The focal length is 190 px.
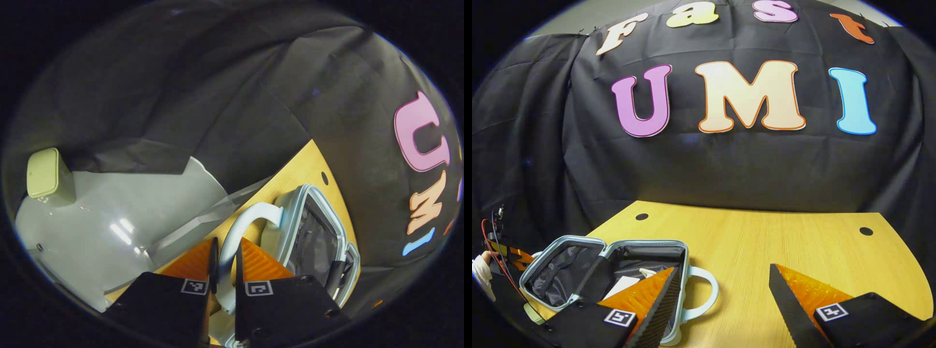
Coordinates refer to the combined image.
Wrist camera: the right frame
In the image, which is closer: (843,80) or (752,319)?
(752,319)

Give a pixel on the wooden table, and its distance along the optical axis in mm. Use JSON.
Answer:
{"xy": [792, 249], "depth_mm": 451}

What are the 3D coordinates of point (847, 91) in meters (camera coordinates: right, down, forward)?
(0.519, -0.377, 0.459)

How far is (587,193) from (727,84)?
96.8 centimetres

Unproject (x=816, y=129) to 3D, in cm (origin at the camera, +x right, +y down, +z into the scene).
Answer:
(39.2, -19.0, 53.9)

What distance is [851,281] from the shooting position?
0.267 m

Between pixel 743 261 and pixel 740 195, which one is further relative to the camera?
pixel 740 195

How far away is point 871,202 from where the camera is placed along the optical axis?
530 mm

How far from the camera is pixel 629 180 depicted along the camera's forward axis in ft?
2.645

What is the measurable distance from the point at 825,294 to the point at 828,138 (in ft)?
2.077

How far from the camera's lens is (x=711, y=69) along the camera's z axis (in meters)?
0.581

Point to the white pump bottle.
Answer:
(647, 272)

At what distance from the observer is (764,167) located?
63.4 cm

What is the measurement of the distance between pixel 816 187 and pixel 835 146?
0.196m

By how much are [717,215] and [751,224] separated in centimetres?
14.6

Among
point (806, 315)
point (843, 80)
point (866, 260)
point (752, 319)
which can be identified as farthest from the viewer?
point (843, 80)

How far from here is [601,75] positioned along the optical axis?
67.4 cm

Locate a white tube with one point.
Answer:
(620, 286)

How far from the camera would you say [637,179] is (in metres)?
0.791

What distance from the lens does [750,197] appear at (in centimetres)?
68.8

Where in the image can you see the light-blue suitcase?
[555,305]
